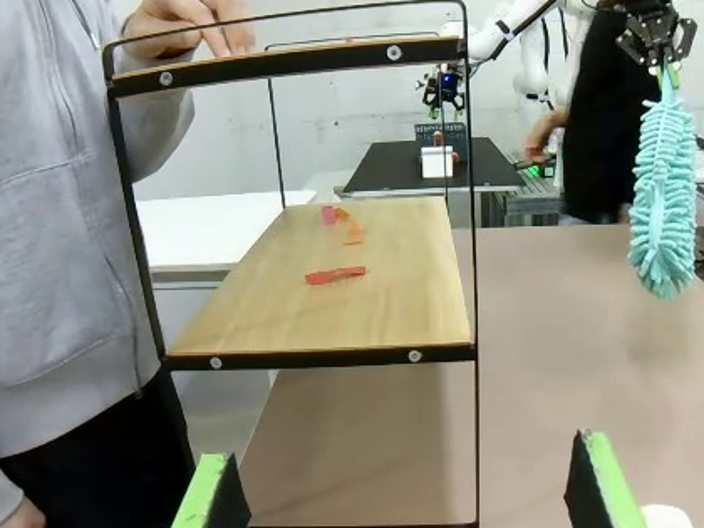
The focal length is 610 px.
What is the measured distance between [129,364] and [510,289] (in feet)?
1.73

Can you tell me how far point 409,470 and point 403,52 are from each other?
33.8 centimetres

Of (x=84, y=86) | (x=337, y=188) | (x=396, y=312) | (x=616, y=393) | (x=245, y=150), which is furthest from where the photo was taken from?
(x=245, y=150)

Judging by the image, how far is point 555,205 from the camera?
203.4 centimetres

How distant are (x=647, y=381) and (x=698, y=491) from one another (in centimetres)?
18.2

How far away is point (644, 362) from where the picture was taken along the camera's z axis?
2.018 feet

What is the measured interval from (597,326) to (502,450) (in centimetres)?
28.5

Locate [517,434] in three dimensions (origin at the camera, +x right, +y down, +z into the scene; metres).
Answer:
(0.149, 0.154, 0.521)

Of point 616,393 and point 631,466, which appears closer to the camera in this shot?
point 631,466

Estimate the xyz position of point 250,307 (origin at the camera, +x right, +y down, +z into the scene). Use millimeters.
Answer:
(-74, 32, 440)

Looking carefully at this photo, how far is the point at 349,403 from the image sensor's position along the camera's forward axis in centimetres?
60.2

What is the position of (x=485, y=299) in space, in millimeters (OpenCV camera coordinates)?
(181, 48, 814)

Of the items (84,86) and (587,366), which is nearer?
(84,86)

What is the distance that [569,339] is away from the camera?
2.254 feet

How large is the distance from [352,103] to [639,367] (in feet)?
10.54

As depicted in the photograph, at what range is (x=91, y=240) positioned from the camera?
1.649 ft

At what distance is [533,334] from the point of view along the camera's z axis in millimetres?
706

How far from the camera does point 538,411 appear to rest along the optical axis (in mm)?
554

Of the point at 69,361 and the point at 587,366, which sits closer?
the point at 69,361

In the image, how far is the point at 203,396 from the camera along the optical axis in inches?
92.28

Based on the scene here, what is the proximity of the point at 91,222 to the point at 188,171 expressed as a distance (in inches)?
95.68

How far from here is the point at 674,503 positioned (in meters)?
0.40

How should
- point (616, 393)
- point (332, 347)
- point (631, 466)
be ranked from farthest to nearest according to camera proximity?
point (616, 393), point (631, 466), point (332, 347)
